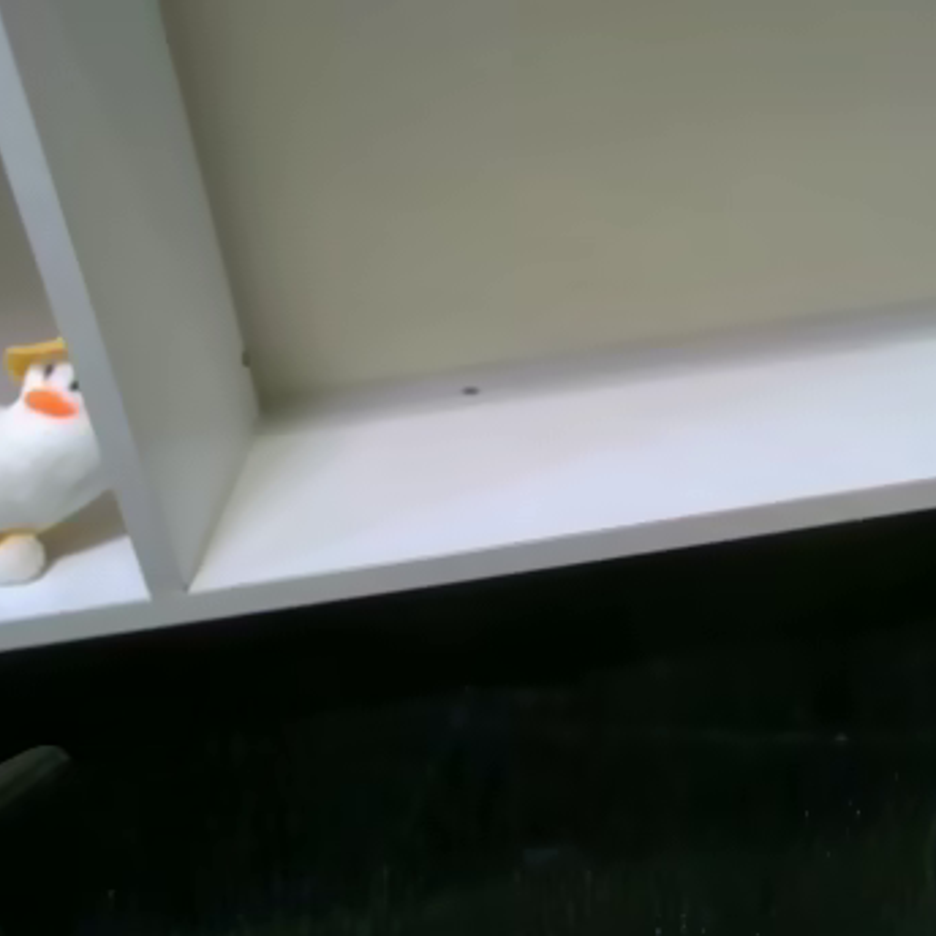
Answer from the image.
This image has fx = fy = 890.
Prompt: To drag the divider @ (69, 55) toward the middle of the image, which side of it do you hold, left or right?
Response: Right

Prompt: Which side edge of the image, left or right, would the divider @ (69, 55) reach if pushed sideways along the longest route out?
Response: Right

